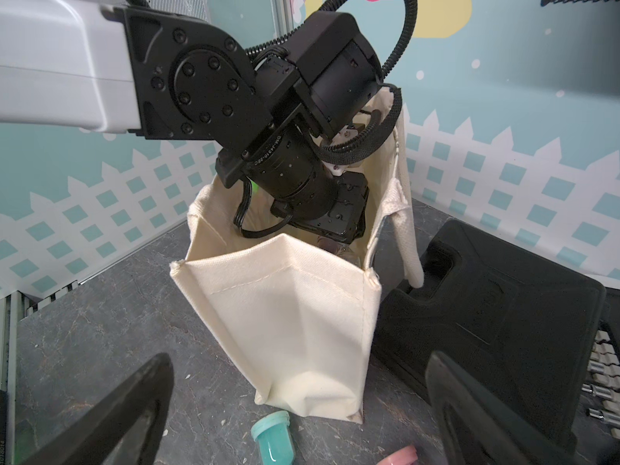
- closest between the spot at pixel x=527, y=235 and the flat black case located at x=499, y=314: the flat black case located at x=499, y=314
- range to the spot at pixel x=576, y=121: 36 centimeters
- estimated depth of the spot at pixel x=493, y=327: 30 centimeters
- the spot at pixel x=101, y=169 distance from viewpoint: 50 centimeters
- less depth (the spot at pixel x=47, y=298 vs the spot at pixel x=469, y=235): the spot at pixel x=469, y=235
